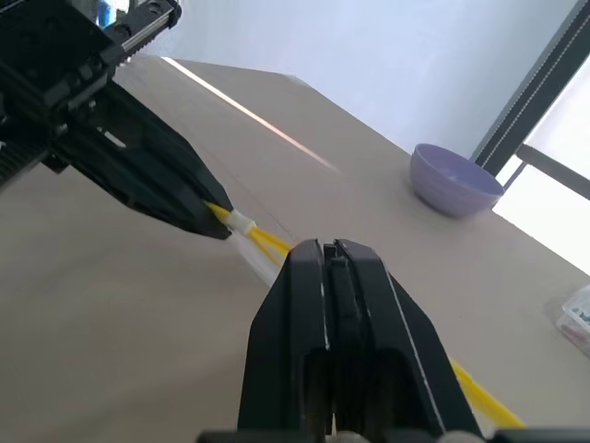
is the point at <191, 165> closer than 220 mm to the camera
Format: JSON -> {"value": true}
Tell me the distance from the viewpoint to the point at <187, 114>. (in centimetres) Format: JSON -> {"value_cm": 47.3}
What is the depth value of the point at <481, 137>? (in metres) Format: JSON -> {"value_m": 0.874}
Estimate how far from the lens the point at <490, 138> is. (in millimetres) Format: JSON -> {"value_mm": 865}
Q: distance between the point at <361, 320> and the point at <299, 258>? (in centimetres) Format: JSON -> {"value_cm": 1.9}
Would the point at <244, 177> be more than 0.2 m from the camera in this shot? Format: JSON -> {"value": true}
